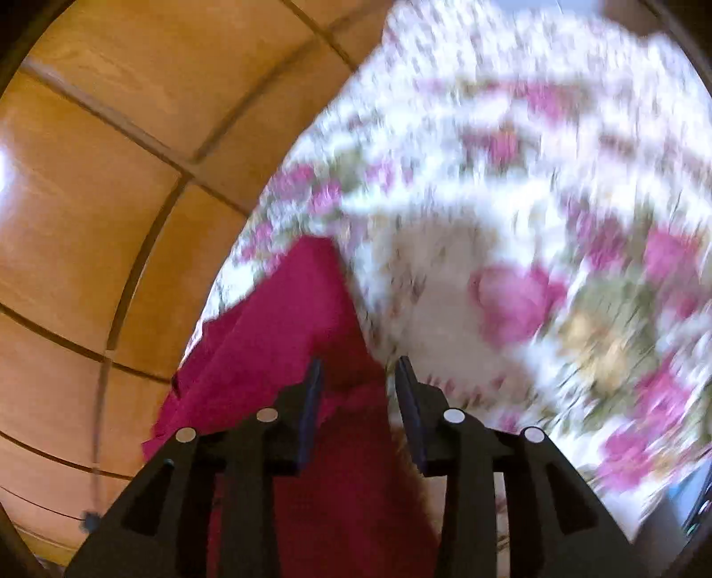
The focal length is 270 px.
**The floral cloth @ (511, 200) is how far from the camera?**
179 millimeters

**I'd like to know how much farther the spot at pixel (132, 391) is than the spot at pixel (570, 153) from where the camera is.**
266 millimeters

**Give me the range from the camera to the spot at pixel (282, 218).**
363 millimeters

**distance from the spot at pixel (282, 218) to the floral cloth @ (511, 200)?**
292 millimeters

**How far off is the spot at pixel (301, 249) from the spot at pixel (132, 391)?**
522 millimeters

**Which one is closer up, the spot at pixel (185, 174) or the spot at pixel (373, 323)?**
the spot at pixel (373, 323)

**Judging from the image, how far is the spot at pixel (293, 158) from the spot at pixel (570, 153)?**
407 millimeters

